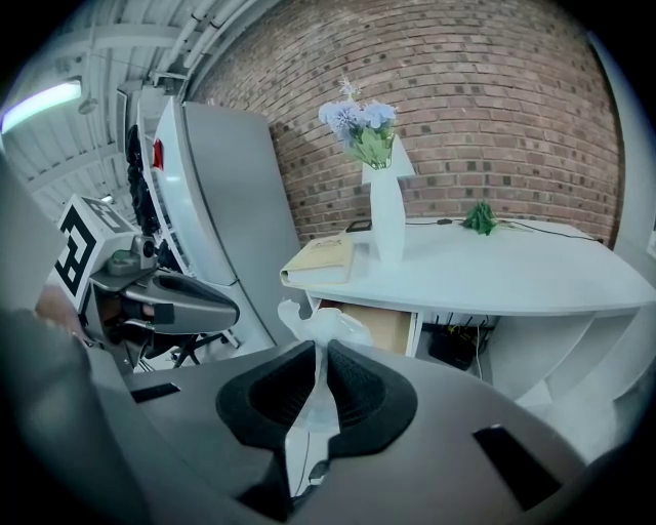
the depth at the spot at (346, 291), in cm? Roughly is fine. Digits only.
32
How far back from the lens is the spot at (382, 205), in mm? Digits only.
308
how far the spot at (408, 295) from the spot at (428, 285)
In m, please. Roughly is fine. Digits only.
0.05
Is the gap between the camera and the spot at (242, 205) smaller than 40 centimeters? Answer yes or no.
No
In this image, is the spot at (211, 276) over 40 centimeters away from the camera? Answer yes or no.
Yes
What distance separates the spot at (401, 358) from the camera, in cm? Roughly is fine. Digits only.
8
